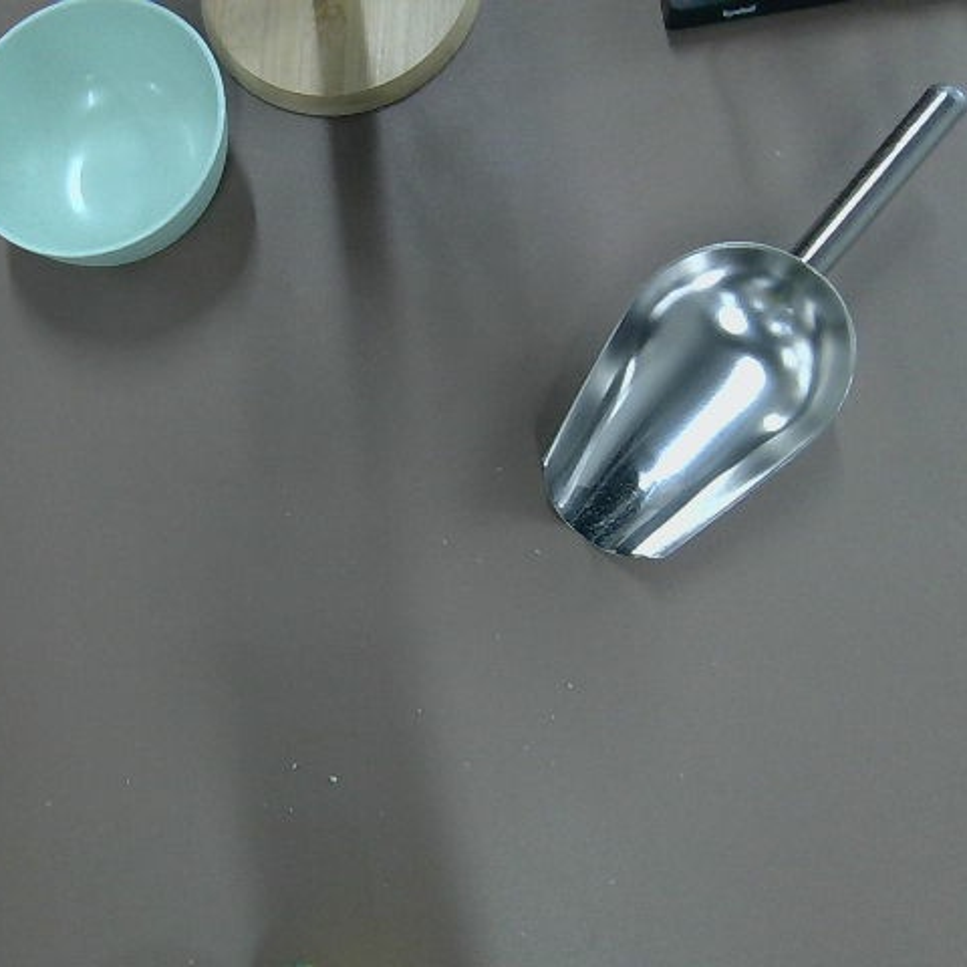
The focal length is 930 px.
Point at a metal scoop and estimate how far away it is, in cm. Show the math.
Pixel: (720, 373)
Edges: (714, 246), (841, 402)
Span in pixels = √((841 − 714)² + (402 − 246)²) = 201 px
True span ≈ 8.7 cm
Depth = focal length × true span / span in pixels = 930 × 8.7 / 201 = 40.3 cm
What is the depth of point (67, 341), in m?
0.488
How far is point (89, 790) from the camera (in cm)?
45.2
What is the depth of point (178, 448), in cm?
47.1
